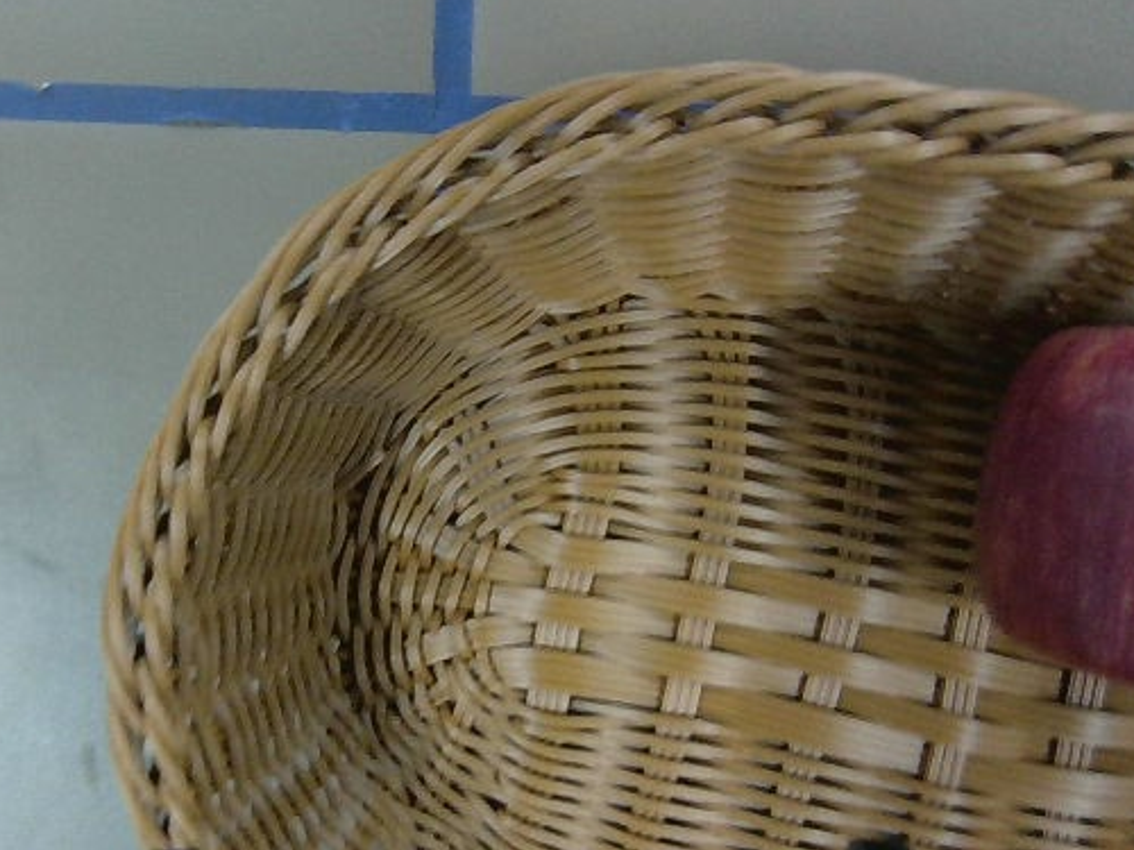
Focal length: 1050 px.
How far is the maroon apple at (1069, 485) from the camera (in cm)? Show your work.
Real size: about 6.4 cm
Opposite edges: (1069, 329), (1069, 663)
Size in pixels = 663 - 329 = 334 px
Depth = focal length * real size / size in pixels = 1050 * 6.4 / 334 = 20.1 cm
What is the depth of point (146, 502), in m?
0.210
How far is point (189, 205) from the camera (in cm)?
27.6
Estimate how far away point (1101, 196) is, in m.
0.194
